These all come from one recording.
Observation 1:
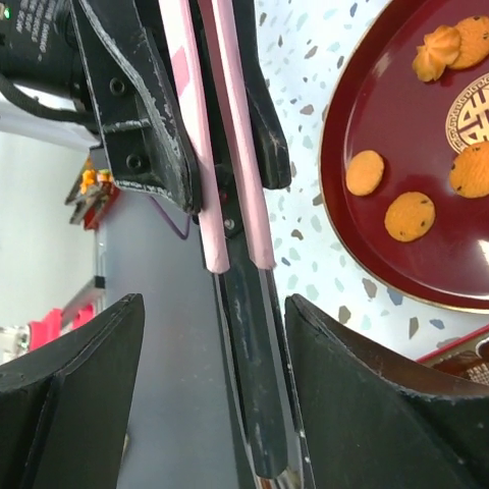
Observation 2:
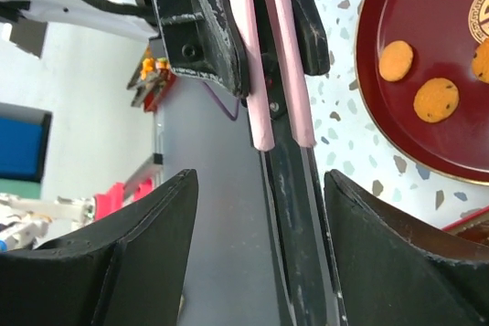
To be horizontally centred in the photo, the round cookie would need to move left.
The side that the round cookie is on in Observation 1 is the right.
